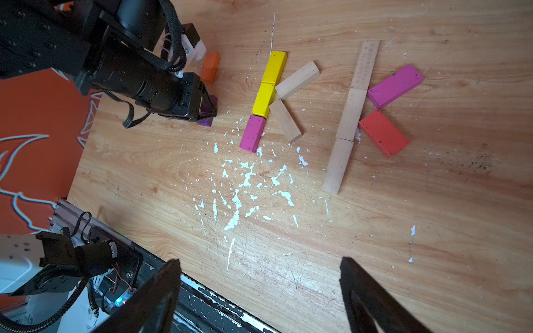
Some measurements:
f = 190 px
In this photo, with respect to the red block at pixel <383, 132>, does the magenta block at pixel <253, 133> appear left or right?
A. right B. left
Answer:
B. left
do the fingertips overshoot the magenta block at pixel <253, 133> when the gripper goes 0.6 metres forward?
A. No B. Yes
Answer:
B. Yes
